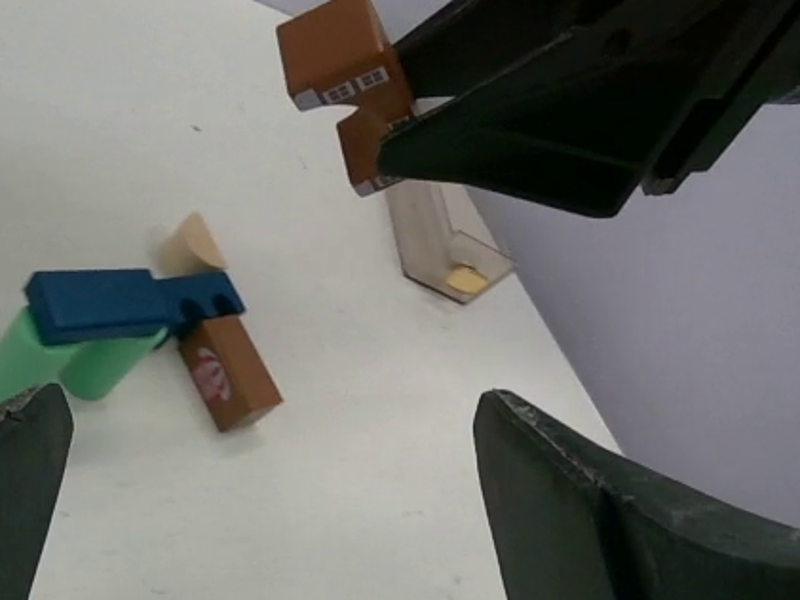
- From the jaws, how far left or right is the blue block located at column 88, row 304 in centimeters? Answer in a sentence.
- That's 8.4 centimeters to the left.
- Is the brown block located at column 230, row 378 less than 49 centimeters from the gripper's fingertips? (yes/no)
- Yes
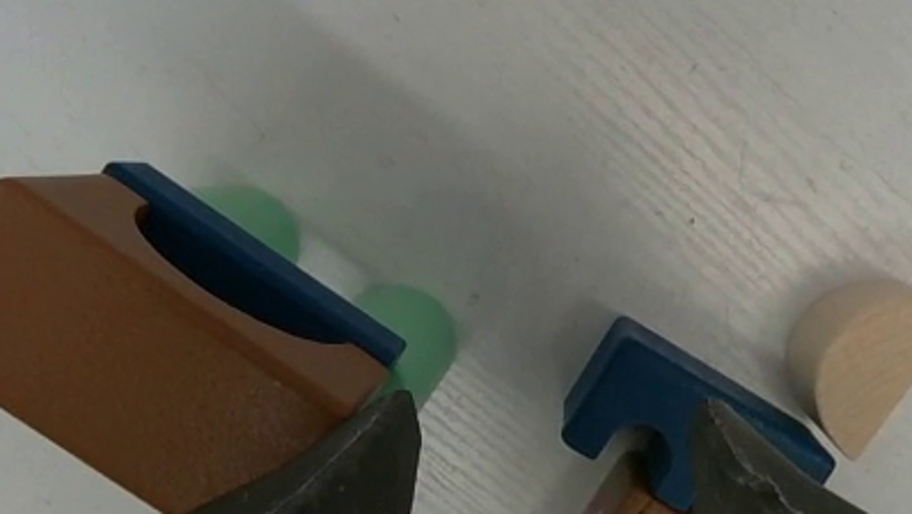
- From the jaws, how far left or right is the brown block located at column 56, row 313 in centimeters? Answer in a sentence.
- That's 6.9 centimeters to the left.
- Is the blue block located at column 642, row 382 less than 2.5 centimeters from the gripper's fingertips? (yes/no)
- No
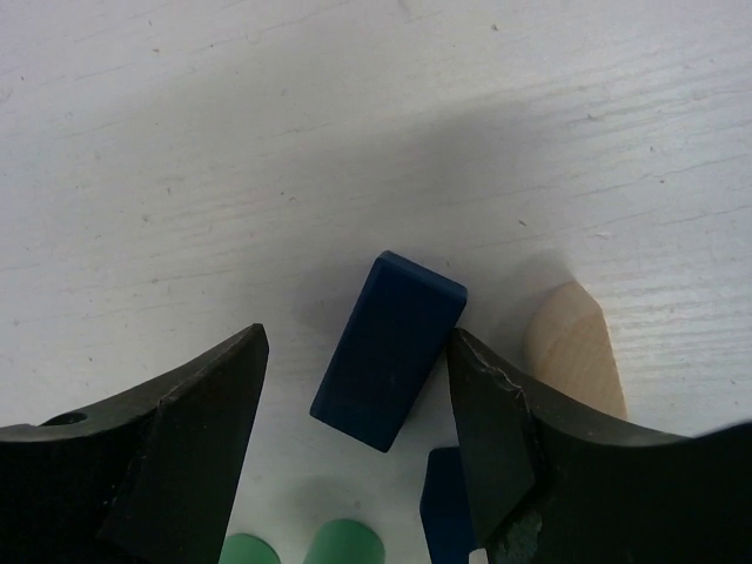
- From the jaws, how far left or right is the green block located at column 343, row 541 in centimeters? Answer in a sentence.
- That's 0.6 centimeters to the left.
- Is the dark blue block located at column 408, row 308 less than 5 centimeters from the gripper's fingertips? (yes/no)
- Yes
